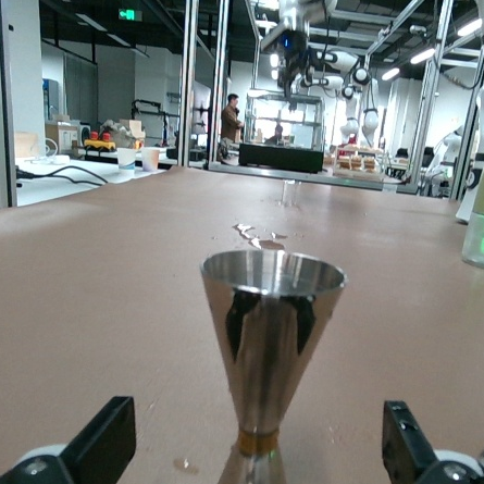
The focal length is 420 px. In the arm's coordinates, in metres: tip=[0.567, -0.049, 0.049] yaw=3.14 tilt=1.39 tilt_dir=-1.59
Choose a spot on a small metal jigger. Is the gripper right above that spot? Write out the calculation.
Small metal jigger: at (272, 299)
Spot straight below the gripper: (259, 420)
Gap right in the image ≈ 0.001 m
Gap up in the image ≈ -0.013 m (measured parallel to the ground, though from here the point appears above the landing spot)
Image right, in the arm's axes = (cos(yaw), sin(yaw)) = (cos(3.14), sin(3.14)) = (-1.000, 0.002)
Image up, in the arm's axes = (-sin(yaw), cos(yaw)) = (-0.002, -1.000)
Move = gap right × image right + gap up × image up = 0.001 × (-1.000, 0.002) + (-0.013) × (-0.002, -1.000) = (-0.001, 0.013) m
New position = tip + move = (0.567, -0.049) + (-0.001, 0.013) = (0.566, -0.036) m
Length of the move = √((-0.001)² + 0.013²) = 0.013 m
Lined up (within 0.02 m)? 0.013 < 0.02, so yes
